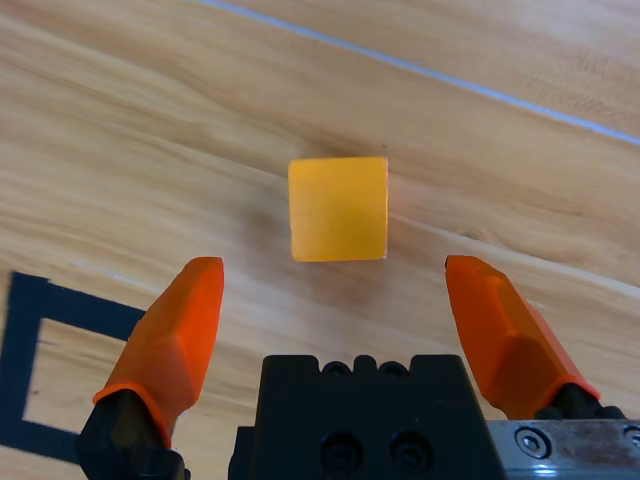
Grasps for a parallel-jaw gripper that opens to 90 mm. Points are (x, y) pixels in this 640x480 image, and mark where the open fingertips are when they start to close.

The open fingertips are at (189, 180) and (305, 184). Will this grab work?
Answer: No

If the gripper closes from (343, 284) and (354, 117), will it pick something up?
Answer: Yes

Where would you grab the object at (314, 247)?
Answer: [[273, 204], [401, 203]]

